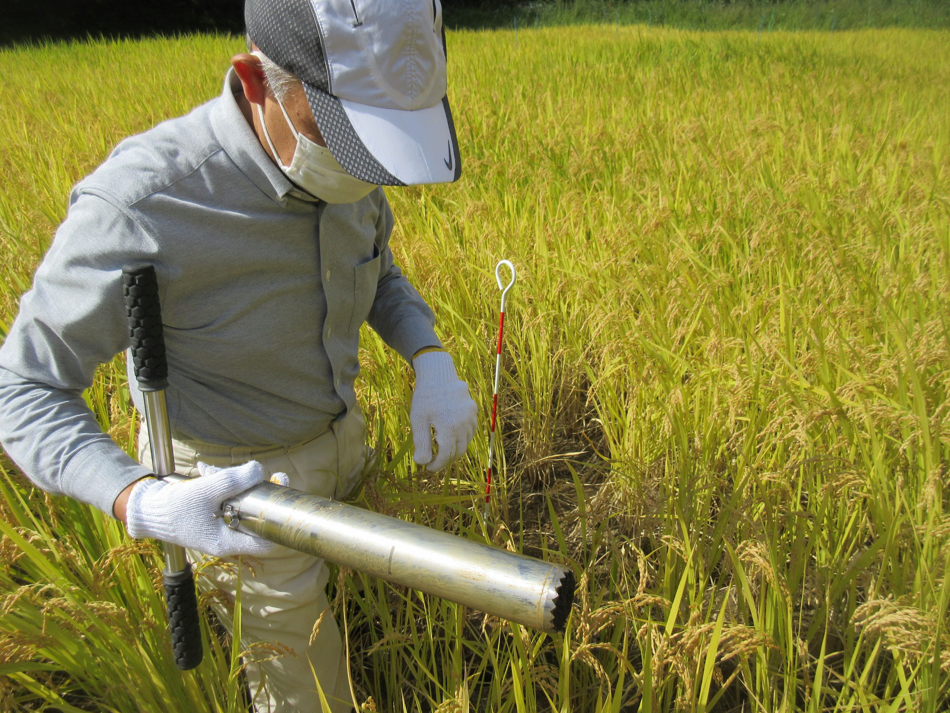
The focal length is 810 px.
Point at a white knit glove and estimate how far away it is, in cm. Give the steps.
Position in the image: (196, 511)
Endpoints: (127, 511), (270, 542)
Apparent span = √((270 − 127)² + (542 − 511)²) = 146 px
True span ≈ 15.4 cm
Distance = focal length × true span / apparent span = 810 × 15.4 / 146 = 85.4 cm
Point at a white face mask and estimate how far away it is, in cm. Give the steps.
Position in the image: (317, 168)
Endpoints: (256, 105), (358, 200)
Apparent span = √((358 − 256)² + (200 − 105)²) = 139 px
True span ≈ 16.2 cm
Distance = focal length × true span / apparent span = 810 × 16.2 / 139 = 94.4 cm
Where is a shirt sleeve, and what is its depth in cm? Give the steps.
Position in the image: (399, 300)
Endpoints: (384, 194), (410, 361)
Apparent span = √((410 − 384)² + (361 − 194)²) = 169 px
True span ≈ 27.4 cm
Distance = focal length × true span / apparent span = 810 × 27.4 / 169 = 131.3 cm
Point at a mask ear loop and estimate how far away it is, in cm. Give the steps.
Position in the image: (269, 137)
Endpoints: (255, 105), (281, 167)
Apparent span = √((281 − 255)² + (167 − 105)²) = 67 px
True span ≈ 8.0 cm
Distance = focal length × true span / apparent span = 810 × 8.0 / 67 = 96.7 cm
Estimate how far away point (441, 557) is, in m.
0.69
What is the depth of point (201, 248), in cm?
93.9
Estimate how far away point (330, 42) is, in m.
0.84
